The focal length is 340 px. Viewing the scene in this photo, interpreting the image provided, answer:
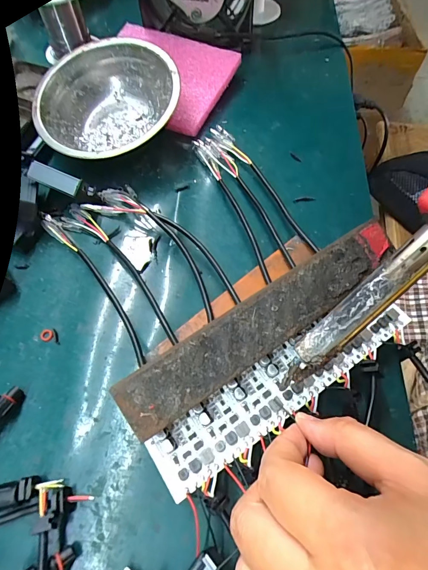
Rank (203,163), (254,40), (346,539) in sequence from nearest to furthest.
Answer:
1. (346,539)
2. (203,163)
3. (254,40)

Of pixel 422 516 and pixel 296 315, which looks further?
pixel 296 315

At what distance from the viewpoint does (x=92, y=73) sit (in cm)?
32.3

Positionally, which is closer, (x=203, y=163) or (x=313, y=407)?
(x=313, y=407)

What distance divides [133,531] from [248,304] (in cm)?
13.8

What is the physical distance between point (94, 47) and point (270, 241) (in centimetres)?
24.5

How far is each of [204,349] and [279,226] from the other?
13.9 cm

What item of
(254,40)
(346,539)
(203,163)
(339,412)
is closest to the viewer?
(346,539)

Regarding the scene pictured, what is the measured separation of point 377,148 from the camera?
65.5 cm

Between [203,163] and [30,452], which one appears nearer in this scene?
[30,452]

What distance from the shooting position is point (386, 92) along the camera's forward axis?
1001 millimetres

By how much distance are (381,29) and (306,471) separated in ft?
4.005

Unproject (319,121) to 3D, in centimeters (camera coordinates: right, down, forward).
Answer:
(10.3, -16.1, 33.2)

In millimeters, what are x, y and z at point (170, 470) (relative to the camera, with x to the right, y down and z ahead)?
(-23, 99, 179)

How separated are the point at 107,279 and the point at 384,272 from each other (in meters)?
0.190

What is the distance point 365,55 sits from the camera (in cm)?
87.2

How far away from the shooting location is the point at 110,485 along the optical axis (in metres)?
0.193

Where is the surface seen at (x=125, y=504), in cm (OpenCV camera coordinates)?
(-5.0, 12.3, 18.9)

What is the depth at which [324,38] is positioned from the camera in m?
0.386

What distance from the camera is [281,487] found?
131mm

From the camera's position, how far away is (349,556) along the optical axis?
0.103 meters

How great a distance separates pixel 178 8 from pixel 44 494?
0.441 m

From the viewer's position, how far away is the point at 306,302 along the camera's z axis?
0.654 ft
